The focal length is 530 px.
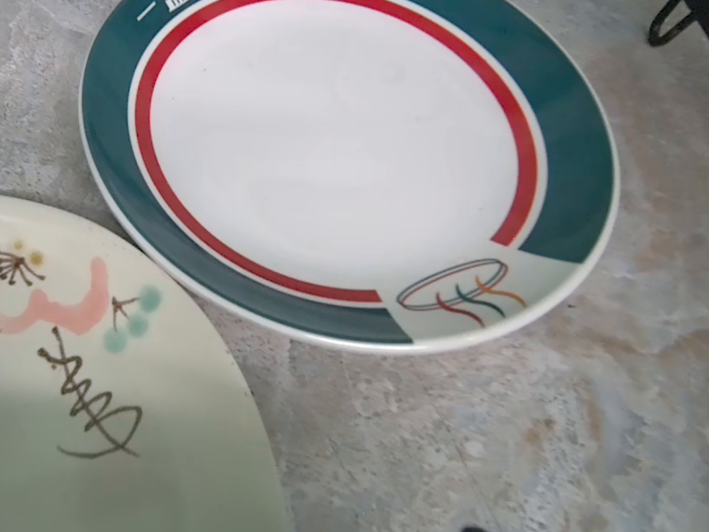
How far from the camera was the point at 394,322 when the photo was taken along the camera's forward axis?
17.1cm

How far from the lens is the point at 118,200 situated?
0.157m

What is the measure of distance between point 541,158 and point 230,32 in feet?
0.443

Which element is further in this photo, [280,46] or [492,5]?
[492,5]

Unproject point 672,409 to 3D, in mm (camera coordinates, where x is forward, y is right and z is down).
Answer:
(206, 94, 42)

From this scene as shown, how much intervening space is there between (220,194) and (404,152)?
3.02 inches

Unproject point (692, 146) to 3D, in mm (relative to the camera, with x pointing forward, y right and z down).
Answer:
(276, 135, -49)

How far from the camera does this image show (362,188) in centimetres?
21.0

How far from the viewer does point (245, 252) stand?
17.9cm

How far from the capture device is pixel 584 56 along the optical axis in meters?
0.294

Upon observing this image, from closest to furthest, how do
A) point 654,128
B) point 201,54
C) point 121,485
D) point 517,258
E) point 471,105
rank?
point 121,485 → point 517,258 → point 201,54 → point 471,105 → point 654,128

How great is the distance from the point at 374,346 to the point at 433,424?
36 millimetres

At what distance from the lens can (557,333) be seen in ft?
0.683

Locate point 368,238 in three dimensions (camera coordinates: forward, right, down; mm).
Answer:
(200, 3, -9)

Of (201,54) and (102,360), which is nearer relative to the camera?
(102,360)

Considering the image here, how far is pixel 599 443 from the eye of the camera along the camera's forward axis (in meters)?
0.192

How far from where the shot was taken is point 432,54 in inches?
9.96

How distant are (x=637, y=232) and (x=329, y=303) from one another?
132mm

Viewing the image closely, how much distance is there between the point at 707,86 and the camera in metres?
0.300

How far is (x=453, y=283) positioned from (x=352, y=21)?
13.1 cm

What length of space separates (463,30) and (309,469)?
191mm

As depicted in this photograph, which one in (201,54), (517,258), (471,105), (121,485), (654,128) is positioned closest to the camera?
(121,485)

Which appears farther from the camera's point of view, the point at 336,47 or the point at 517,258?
the point at 336,47
